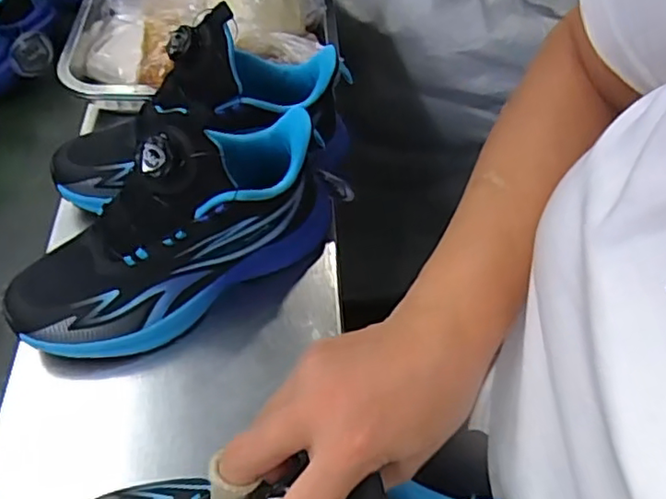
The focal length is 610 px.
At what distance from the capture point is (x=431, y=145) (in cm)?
108.2

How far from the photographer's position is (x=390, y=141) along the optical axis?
41.58 inches

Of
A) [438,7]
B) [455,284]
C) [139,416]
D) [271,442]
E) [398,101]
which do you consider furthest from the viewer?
[398,101]

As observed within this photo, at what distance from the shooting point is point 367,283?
3.846 ft

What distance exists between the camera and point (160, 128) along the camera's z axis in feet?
1.312

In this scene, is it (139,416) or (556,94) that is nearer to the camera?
(556,94)

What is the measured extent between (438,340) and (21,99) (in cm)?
55.4

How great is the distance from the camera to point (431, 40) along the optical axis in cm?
92.7

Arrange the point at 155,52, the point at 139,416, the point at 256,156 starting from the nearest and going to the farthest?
the point at 139,416 → the point at 256,156 → the point at 155,52

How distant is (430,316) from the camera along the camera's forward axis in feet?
0.964

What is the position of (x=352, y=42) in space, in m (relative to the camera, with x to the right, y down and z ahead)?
(0.030, -0.315, 0.911)

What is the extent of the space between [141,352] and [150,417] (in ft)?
0.167

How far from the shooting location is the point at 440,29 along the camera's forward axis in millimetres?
922

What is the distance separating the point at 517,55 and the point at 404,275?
456mm

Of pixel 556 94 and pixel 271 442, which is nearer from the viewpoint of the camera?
pixel 271 442

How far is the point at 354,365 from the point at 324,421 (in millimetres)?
27

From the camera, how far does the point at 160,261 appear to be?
424 mm

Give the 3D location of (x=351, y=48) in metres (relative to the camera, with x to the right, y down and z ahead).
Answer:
(0.029, -0.308, 0.916)

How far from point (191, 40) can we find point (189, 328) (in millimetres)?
212

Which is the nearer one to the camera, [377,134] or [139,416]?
[139,416]

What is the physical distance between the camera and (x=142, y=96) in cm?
56.1

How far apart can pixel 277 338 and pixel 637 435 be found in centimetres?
30.4

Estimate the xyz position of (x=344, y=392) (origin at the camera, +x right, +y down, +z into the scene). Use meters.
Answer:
(0.005, 0.062, 0.267)
